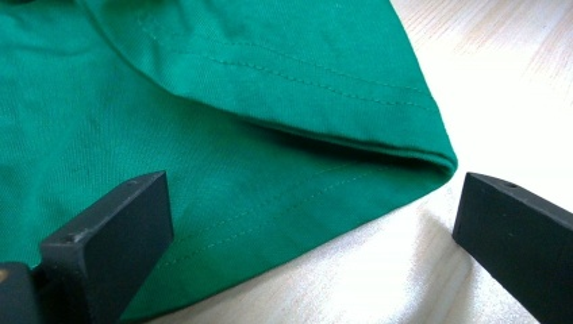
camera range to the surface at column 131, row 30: 120 millimetres
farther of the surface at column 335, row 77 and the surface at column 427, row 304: The surface at column 335, row 77
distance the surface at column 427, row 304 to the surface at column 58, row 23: 191 millimetres
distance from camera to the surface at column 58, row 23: 137 millimetres
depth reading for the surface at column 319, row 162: 96 millimetres
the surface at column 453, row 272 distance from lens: 91 millimetres
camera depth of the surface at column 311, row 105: 102 millimetres
